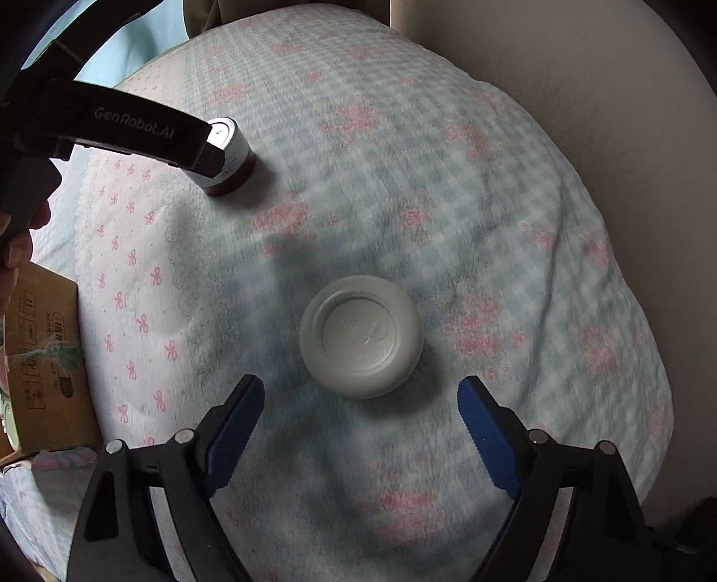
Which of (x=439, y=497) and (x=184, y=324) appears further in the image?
(x=184, y=324)

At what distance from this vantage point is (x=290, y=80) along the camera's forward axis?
0.21 meters

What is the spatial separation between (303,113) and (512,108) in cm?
22.1

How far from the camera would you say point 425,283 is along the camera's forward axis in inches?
6.31

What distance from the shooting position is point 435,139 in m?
0.18

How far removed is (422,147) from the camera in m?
0.18

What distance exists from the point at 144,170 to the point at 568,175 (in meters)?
0.43

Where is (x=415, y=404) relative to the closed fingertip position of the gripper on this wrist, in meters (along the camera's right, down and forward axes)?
(0.030, 0.017, 0.012)

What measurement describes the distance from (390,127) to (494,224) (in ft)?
0.37

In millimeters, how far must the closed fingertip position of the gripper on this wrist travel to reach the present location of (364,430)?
33

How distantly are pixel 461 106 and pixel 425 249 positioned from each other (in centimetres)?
16.6

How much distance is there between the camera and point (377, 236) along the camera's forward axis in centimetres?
16.8

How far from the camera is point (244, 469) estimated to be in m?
0.13

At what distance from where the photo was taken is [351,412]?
142 millimetres

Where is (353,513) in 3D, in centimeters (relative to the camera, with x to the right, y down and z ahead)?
(-0.3, 11.9, 12.5)

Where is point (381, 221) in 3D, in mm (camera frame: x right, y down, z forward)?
(15, -55, 170)

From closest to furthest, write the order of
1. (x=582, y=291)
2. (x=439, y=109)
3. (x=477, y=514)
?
(x=477, y=514)
(x=582, y=291)
(x=439, y=109)

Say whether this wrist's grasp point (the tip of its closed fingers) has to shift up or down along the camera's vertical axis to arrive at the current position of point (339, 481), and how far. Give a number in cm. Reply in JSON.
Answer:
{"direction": "down", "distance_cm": 6.2}

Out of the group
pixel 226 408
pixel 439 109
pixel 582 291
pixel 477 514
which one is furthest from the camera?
pixel 439 109

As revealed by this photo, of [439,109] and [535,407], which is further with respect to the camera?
[439,109]

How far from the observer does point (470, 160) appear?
0.18 meters

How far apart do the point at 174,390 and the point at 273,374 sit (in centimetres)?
7.7

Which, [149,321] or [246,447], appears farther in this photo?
[149,321]

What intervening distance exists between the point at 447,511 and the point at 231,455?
0.418 ft

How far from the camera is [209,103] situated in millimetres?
207

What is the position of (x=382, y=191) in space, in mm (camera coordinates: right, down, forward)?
(16, -79, 175)

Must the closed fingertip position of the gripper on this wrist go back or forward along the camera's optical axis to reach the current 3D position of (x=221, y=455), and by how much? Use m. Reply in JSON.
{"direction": "back", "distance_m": 0.061}
